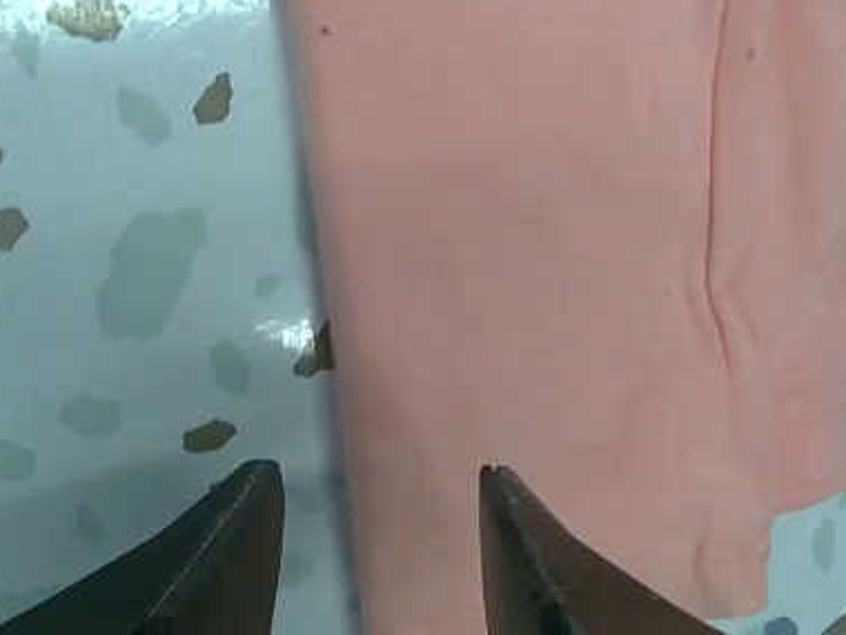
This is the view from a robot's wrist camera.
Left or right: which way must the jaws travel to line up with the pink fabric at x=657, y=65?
Right
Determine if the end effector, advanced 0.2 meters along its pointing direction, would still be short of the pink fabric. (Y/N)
N
